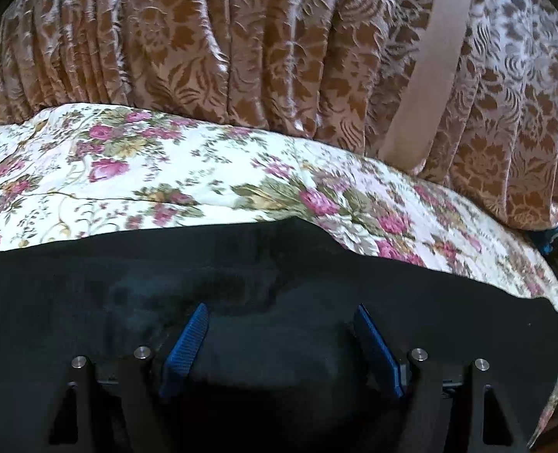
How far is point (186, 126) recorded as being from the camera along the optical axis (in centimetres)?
36.1

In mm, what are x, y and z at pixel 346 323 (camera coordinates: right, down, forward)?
(36, 52, 116)

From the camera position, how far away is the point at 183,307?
0.360 ft

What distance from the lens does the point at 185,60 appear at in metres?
0.32

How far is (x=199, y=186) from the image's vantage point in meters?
0.23

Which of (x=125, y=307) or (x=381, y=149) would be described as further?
(x=381, y=149)

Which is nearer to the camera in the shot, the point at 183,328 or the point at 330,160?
the point at 183,328

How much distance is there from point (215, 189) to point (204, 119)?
0.957 feet

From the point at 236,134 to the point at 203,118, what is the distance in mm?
133

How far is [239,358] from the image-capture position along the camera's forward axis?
0.309 feet

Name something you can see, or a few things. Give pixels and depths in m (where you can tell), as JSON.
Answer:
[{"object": "brown patterned curtain", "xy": [244, 49], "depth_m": 0.326}, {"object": "black pants", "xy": [244, 280], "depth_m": 0.130}, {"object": "floral bedspread", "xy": [128, 172], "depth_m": 0.223}, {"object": "plain tie-back band", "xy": [429, 68]}]

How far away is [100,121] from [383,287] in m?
0.48

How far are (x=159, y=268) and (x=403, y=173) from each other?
0.50m

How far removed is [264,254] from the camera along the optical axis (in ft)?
0.48

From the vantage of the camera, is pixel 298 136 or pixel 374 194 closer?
pixel 374 194

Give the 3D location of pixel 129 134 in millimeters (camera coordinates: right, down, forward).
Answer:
(-234, -148, 298)

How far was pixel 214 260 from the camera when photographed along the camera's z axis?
13.6 cm

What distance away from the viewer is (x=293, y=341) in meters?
0.10
